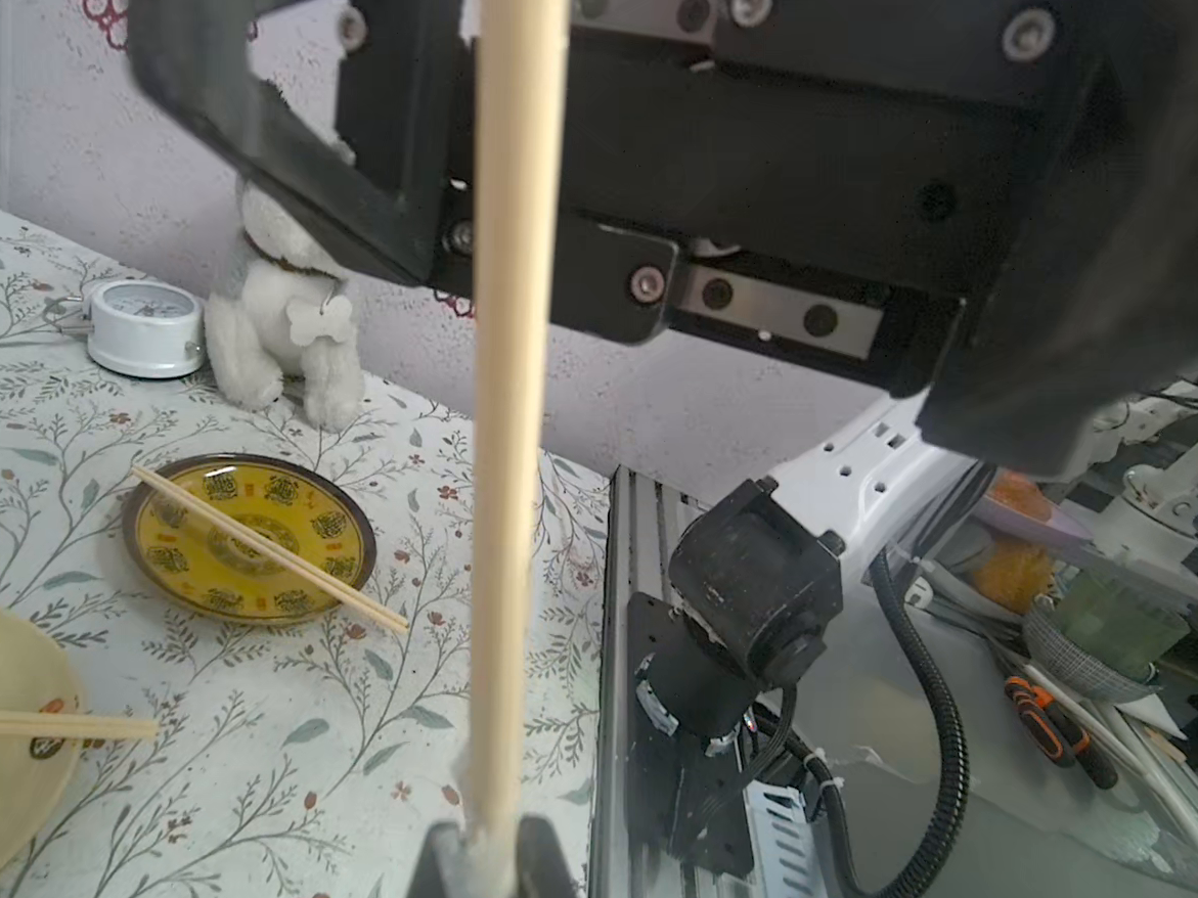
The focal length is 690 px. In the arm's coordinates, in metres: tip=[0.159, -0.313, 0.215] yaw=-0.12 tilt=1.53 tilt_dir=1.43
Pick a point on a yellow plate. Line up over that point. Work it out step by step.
Yellow plate: pixel (351, 539)
Going straight down, the gripper lands: below the image
Offset right in the image: about -0.041 m
Offset up in the image: about 0.332 m
Image right, in the arm's axes = (cos(yaw), sin(yaw)) = (cos(-0.12), sin(-0.12)) = (0.993, -0.120)
Image up, in the arm's axes = (-sin(yaw), cos(yaw)) = (0.120, 0.993)
Move = offset right * image right + offset up * image up = -0.041 * (0.993, -0.120) + 0.332 * (0.120, 0.993) = (-0.001, 0.335) m
Target = tip + move = (0.159, -0.313) + (-0.001, 0.335) = (0.158, 0.022) m
Length of the move = sqrt((-0.001)^2 + 0.335^2) = 0.335 m
Lined up before the move (within 0.02 m)? 0.335 >= 0.02, so no
